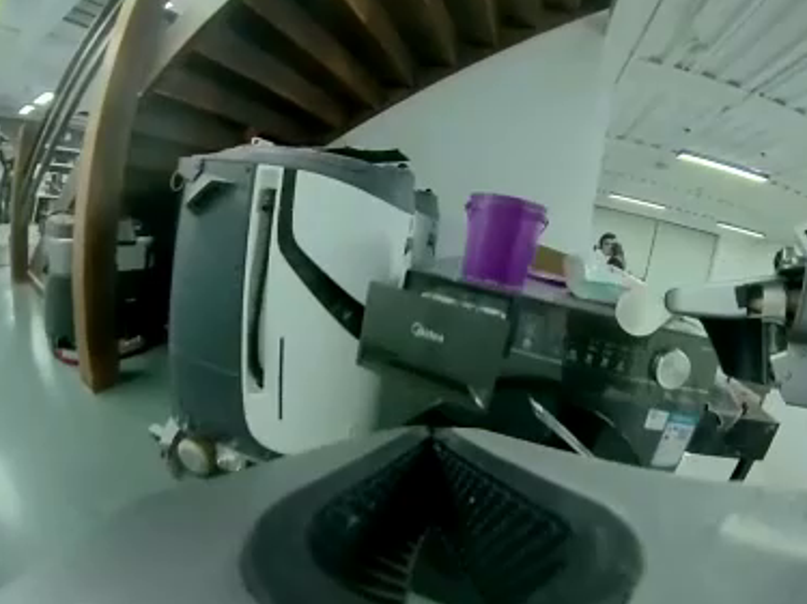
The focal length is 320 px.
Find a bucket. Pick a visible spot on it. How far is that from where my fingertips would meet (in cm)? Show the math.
Where the fingertips would meet: at (449, 416), depth: about 11.0 cm
Bucket: at (502, 224), depth: about 60.2 cm
Ahead = object depth - fingertip depth = 60.2 - 11.0 = 49.2 cm
Right of the fingertips: about 13.5 cm
Down from the fingertips: about -13.4 cm
Total distance = sqrt(ahead^2 + right^2 + down^2) = sqrt(49.2^2 + 13.5^2 + (-13.4)^2) = 52.7 cm
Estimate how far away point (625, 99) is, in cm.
266.4
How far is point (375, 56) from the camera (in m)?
1.57
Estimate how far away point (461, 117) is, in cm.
187.5
